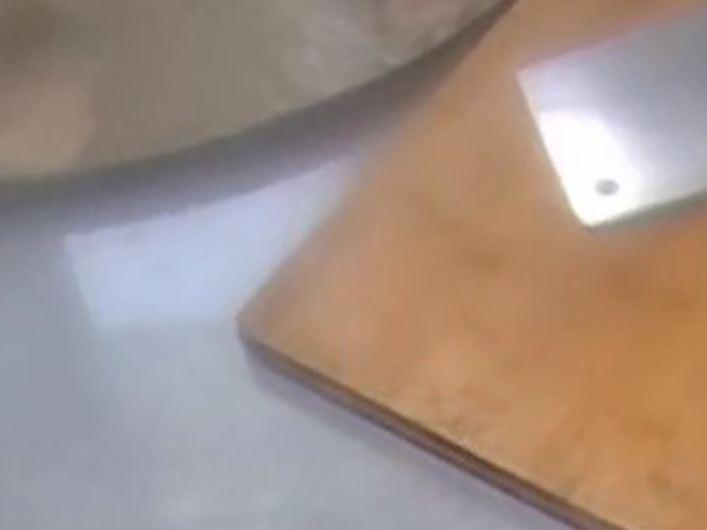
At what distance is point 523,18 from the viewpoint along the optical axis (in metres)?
0.795

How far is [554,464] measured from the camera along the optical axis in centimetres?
59.6

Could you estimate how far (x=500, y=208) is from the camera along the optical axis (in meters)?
0.698

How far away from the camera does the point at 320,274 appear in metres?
0.679

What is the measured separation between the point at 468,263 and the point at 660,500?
0.515ft

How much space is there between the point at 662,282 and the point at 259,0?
23.52 inches

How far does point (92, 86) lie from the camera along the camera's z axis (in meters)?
1.180

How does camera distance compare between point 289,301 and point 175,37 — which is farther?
point 175,37

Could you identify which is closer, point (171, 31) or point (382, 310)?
point (382, 310)

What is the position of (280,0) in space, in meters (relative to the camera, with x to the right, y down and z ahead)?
(-0.053, -0.200, 1.173)

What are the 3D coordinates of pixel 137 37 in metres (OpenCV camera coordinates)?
(-0.157, -0.169, 1.163)

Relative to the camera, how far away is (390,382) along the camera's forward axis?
635 millimetres

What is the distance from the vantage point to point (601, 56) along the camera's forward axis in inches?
28.61

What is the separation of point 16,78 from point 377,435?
2.028 ft

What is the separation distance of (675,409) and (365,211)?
18.1 cm

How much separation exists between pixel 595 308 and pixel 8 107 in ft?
2.158

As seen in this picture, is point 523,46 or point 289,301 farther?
point 523,46

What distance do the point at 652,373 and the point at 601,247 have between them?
0.249 ft

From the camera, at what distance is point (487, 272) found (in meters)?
0.678

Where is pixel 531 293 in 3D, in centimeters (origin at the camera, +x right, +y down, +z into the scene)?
(7.9, 1.3, 66.7)

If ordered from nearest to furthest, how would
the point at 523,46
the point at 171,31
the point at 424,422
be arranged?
1. the point at 424,422
2. the point at 523,46
3. the point at 171,31

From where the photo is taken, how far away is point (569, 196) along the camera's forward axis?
2.303 feet

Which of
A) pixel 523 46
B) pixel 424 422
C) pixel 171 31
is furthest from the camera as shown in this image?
pixel 171 31
